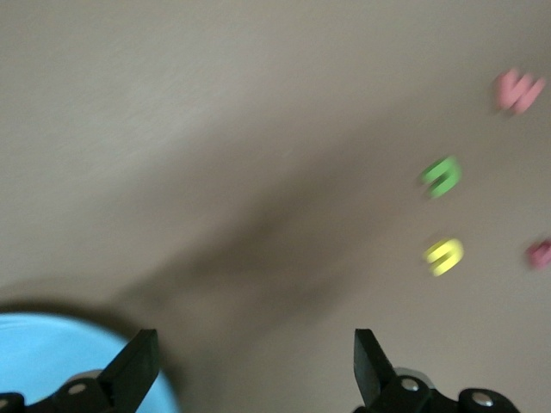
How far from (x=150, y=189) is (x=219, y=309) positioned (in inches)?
3.96

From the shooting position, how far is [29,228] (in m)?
0.21

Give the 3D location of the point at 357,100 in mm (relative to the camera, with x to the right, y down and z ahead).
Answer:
(57, -79, 238)

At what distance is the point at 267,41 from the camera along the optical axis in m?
0.22

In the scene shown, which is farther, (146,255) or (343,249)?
(343,249)

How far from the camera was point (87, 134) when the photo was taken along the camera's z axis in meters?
0.21

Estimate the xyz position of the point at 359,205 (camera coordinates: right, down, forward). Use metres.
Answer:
(0.062, -0.004, 0.255)

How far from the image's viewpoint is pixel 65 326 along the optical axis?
21.0 cm

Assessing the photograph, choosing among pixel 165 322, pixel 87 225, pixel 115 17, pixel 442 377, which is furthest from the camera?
pixel 442 377

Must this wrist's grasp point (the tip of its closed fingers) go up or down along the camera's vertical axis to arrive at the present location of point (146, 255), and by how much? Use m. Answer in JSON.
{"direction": "up", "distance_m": 0.031}

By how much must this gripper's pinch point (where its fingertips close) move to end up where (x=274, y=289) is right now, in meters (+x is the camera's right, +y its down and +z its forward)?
(0.007, -0.002, 0.090)

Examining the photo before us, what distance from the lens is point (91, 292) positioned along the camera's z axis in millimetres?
226

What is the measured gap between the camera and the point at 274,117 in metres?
0.23

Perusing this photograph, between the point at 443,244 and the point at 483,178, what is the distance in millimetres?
64

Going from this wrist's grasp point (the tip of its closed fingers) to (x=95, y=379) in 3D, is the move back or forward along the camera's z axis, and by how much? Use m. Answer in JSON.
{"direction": "back", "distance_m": 0.050}

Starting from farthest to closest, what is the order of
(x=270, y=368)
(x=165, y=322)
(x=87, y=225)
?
1. (x=270, y=368)
2. (x=165, y=322)
3. (x=87, y=225)

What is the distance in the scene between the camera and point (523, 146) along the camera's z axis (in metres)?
0.28

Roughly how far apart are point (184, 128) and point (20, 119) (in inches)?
3.74

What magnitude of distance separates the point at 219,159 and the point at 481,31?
21.7cm

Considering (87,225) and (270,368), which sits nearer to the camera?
(87,225)

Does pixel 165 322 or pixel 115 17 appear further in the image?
pixel 165 322

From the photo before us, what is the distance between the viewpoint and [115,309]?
0.758ft

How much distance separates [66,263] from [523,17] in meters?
0.37

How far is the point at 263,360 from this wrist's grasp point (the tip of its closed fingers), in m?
0.12

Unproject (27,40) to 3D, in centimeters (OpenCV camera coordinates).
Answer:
(-14.4, -9.7, 19.0)

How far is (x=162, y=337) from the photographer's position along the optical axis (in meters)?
0.24
